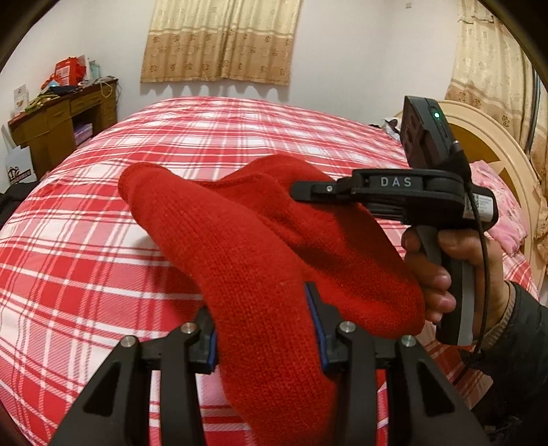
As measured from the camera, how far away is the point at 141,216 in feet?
0.42

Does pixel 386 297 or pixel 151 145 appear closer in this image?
pixel 386 297

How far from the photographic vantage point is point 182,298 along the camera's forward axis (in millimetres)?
176

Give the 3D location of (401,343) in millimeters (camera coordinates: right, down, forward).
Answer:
(54, 44, 63)

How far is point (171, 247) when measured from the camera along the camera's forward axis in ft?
0.35

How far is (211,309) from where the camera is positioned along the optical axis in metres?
0.09

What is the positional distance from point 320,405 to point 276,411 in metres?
0.02

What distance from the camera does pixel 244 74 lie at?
1.54 meters

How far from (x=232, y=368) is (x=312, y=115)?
1.22 m

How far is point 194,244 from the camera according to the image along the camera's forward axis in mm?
99

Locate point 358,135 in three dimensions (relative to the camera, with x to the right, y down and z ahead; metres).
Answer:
(0.426, -0.464, 0.848)

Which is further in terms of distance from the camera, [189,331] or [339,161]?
[339,161]

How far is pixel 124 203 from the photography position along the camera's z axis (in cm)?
25.4

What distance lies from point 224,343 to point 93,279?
7.30 inches

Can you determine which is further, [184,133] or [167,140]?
[184,133]

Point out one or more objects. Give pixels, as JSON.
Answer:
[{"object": "beige curtain", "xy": [219, 41]}, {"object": "cream headboard", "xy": [493, 144]}, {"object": "bed", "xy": [86, 240]}]

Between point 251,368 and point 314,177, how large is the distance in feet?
0.52

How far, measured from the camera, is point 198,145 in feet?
1.41
